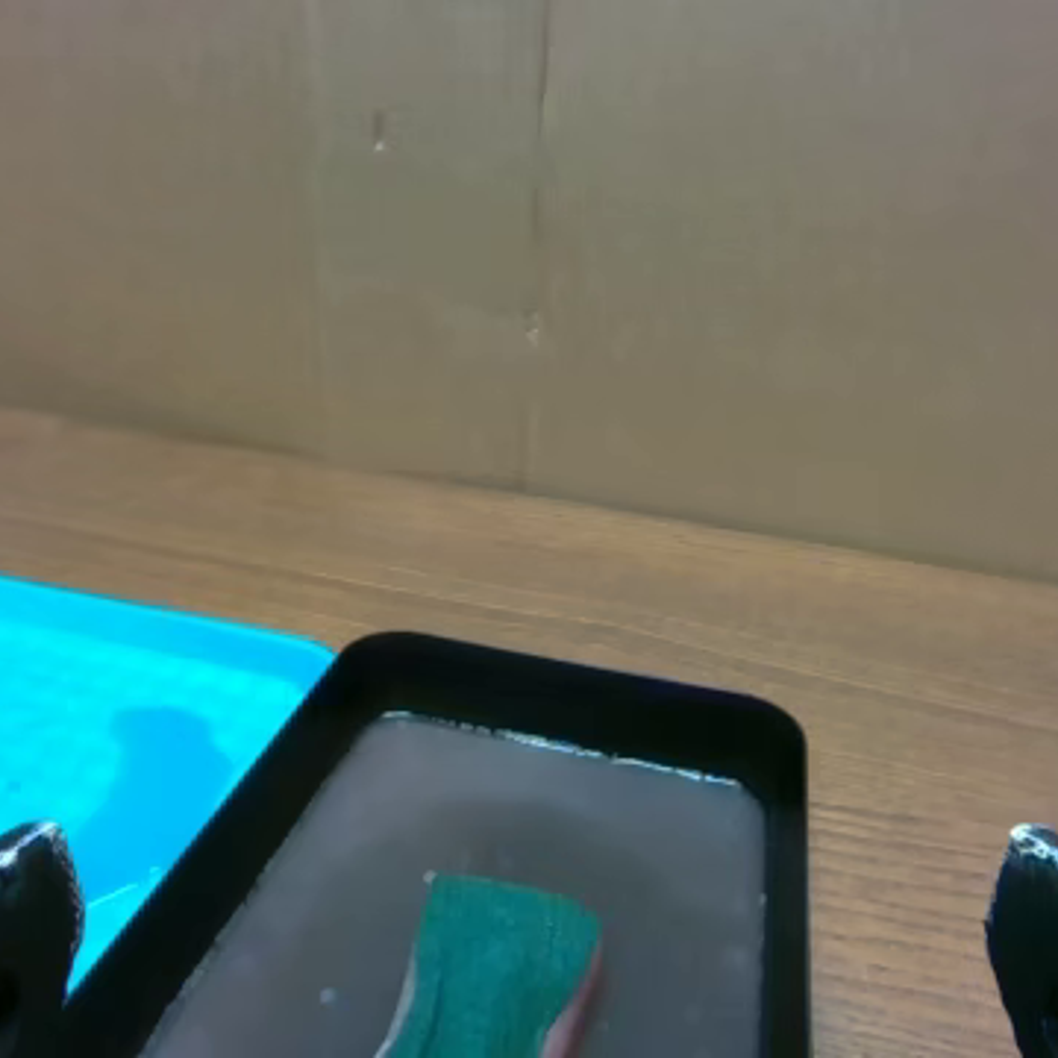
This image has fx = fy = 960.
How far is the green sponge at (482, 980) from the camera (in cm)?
29.5
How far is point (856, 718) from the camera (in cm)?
44.3
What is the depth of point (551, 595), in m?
0.53
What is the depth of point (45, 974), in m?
0.09
